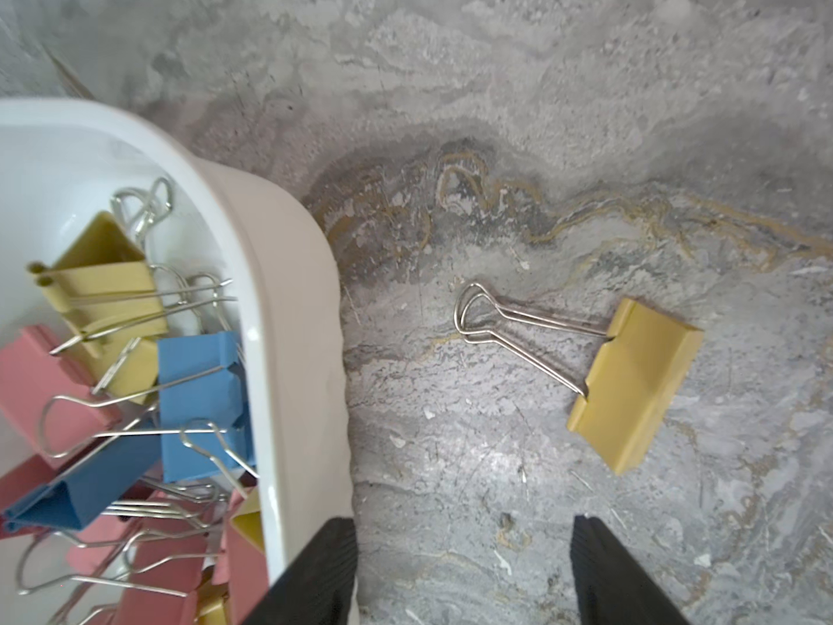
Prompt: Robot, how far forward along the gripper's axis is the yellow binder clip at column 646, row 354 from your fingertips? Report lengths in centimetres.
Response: Around 4.9 centimetres

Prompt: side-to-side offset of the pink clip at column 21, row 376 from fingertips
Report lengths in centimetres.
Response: Left: 17.6 centimetres

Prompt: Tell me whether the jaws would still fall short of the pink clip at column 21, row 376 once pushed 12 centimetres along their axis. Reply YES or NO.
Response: NO

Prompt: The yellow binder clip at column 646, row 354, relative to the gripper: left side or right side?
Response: Right

